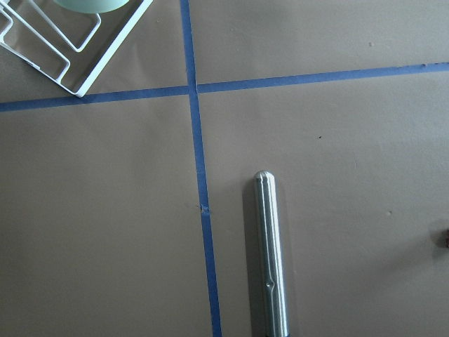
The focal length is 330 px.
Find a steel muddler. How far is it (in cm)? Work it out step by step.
Pixel: (271, 259)
Opposite edges: (261, 255), (281, 253)
Size in pixels = sqrt((281 - 261)^2 + (255 - 253)^2) = 20 px
True size ≈ 2.1 cm
Distance from the camera = focal length * true size / size in pixels = 330 * 2.1 / 20 = 34.6 cm
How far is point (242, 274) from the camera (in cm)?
35.8
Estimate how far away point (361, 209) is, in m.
0.36
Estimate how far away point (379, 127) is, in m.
0.37
